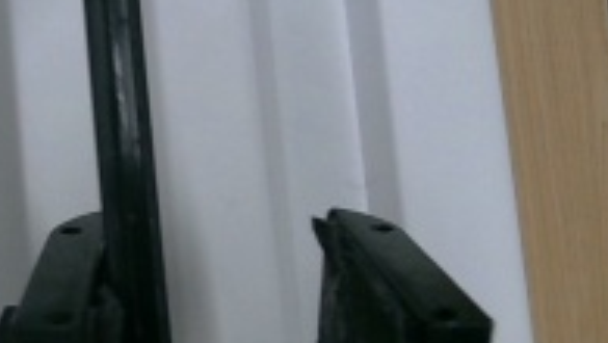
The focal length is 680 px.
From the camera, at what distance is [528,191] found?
37.6 centimetres

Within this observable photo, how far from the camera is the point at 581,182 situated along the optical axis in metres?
0.396

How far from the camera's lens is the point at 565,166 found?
392mm

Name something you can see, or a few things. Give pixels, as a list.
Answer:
- black handle [120, 79]

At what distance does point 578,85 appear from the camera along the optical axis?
405 millimetres
